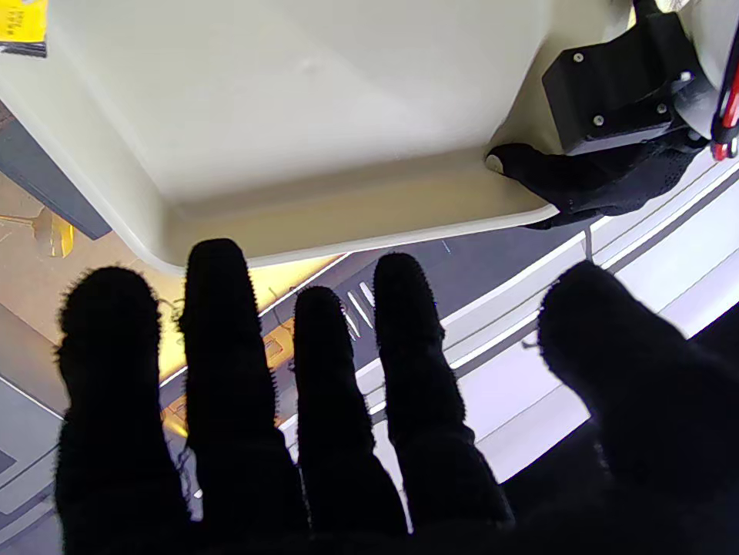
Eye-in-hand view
In this image, the spot at (510,435) is behind the spot at (227,109) by roughly 449 mm.
Seen from the camera, the spot at (541,265) lies at a depth of 723 mm.
In this photo, of the spot at (165,184) and the spot at (7,301), the one closer to the camera is the spot at (165,184).
The spot at (44,314) lies at roughly 475 mm from the camera.
Straight-line distance, the spot at (541,265) to the spot at (7,301): 752 mm.
The distance of the spot at (227,109) from the spot at (510,435) is about 674 mm.
Measured from the camera, the spot at (481,405) is 691 mm away.
